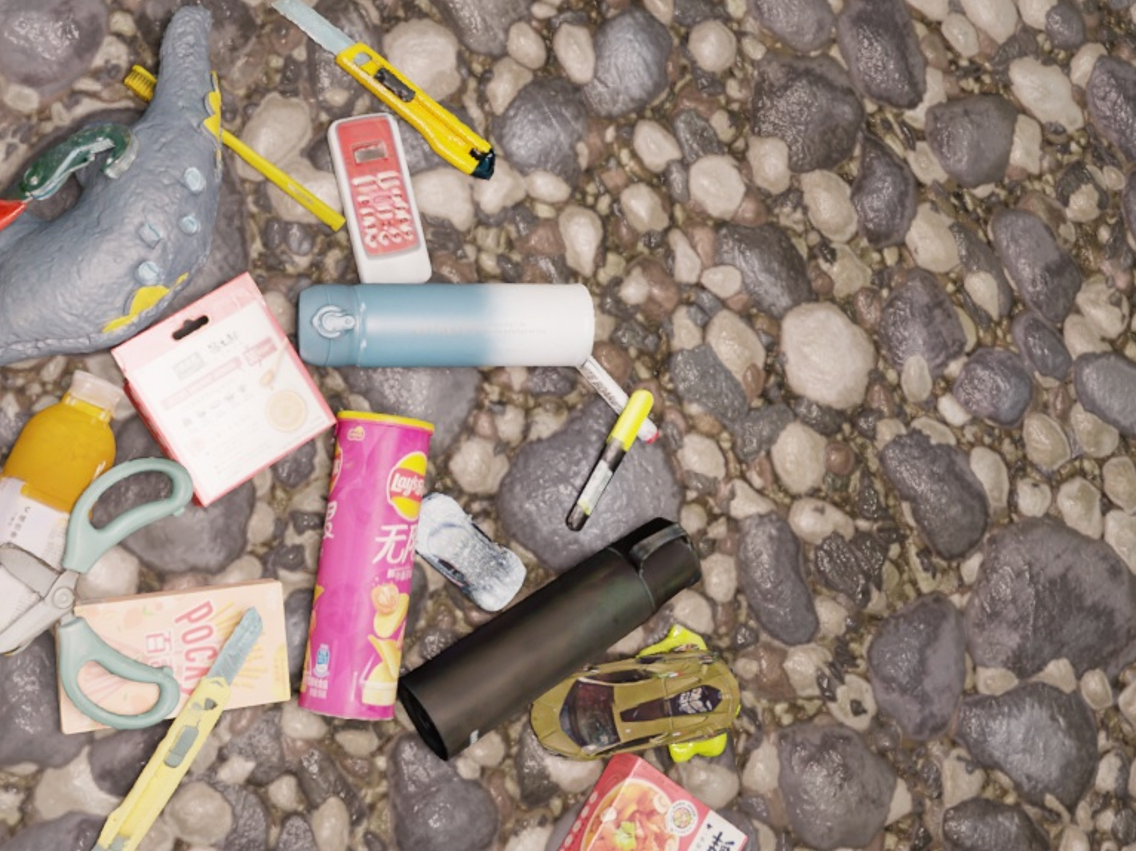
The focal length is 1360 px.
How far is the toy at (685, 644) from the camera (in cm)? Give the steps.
Opposite edges: (669, 627), (709, 758)
Physical size across the line of sight: about 10.7 cm
Size in the image = sqrt((709 - 669)^2 + (758 - 627)^2) = 137 px
Distance = focal length * physical size / size in the image = 1360 * 10.7 / 137 = 106.2 cm
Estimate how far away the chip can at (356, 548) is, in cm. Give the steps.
Opposite edges: (386, 414), (345, 718)
Physical size across the line of sight: about 22.0 cm
Size in the image = sqrt((386 - 345)^2 + (718 - 414)^2) = 307 px
Distance = focal length * physical size / size in the image = 1360 * 22.0 / 307 = 97.5 cm
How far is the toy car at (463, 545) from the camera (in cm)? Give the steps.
Opposite edges: (419, 508), (519, 591)
Physical size across the line of sight: about 9.7 cm
Size in the image = sqrt((519 - 419)^2 + (591 - 508)^2) = 130 px
Distance = focal length * physical size / size in the image = 1360 * 9.7 / 130 = 101.5 cm
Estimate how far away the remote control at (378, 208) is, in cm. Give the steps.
Opposite edges: (359, 115), (398, 284)
Physical size across the line of sight: about 13.1 cm
Size in the image = sqrt((398 - 359)^2 + (284 - 115)^2) = 173 px
Distance = focal length * physical size / size in the image = 1360 * 13.1 / 173 = 103.0 cm
